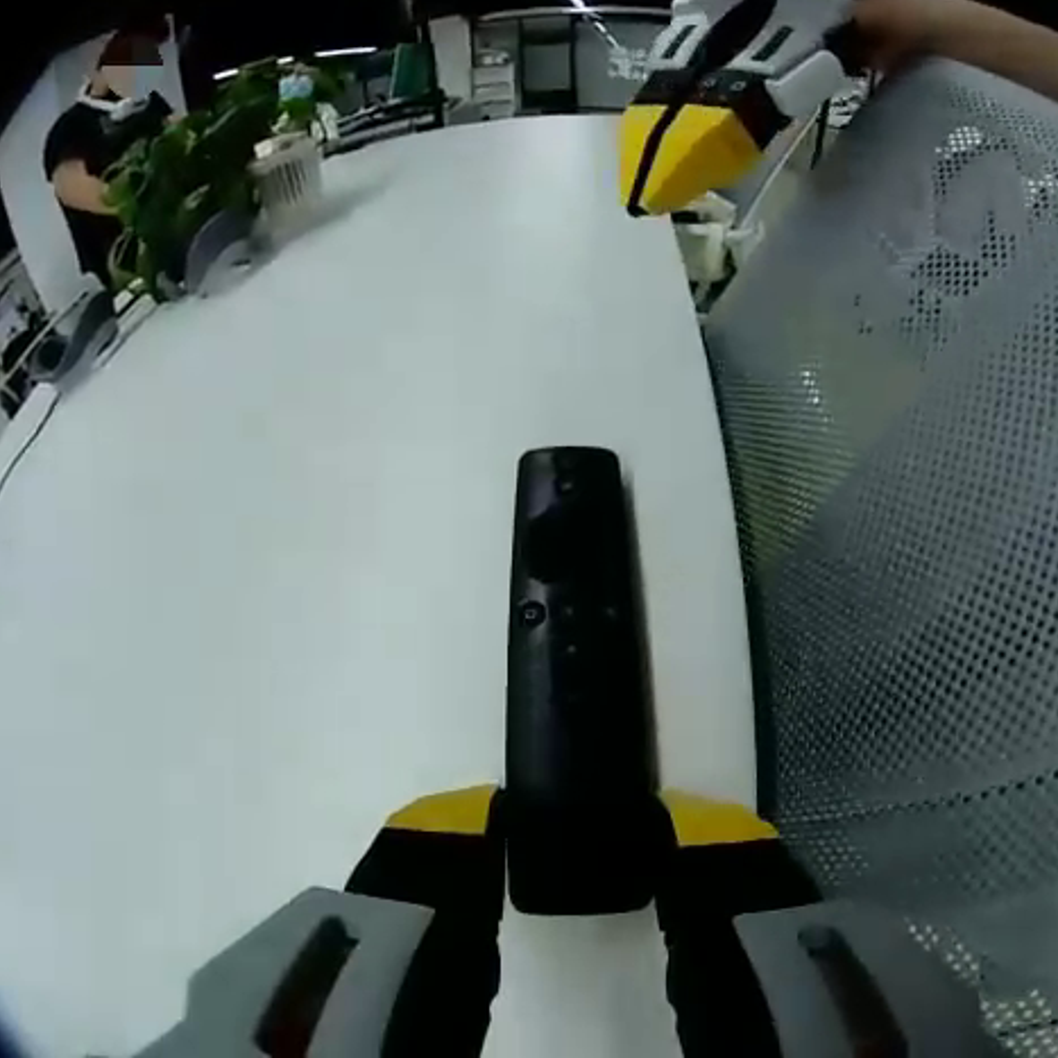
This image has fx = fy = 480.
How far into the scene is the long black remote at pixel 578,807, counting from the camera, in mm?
Looks like 106 millimeters.

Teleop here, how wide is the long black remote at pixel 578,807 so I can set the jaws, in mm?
38 millimeters wide.

